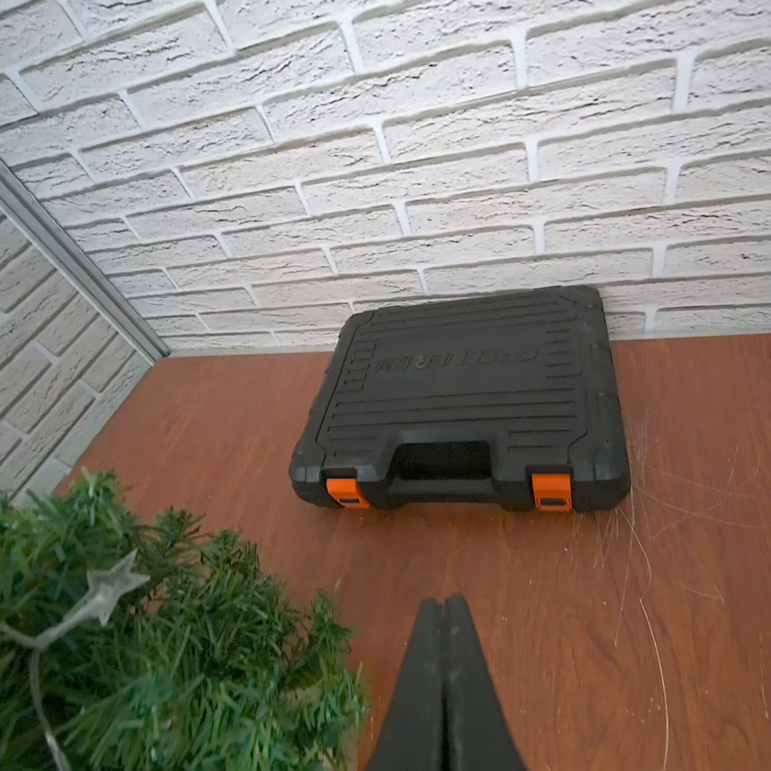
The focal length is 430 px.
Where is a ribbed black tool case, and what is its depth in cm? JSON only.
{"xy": [468, 405], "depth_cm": 47.3}
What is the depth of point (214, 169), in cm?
55.9
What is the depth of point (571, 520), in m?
0.44
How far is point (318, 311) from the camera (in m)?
0.69
